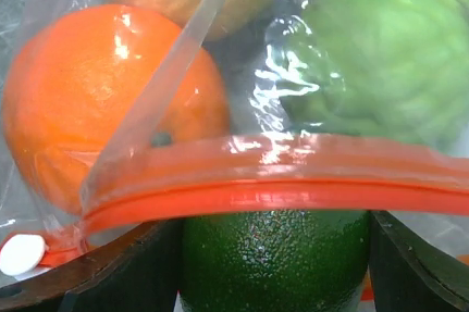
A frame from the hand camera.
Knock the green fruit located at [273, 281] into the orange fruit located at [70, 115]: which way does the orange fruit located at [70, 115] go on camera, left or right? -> Left.
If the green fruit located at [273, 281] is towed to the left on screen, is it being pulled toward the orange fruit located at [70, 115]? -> Yes.
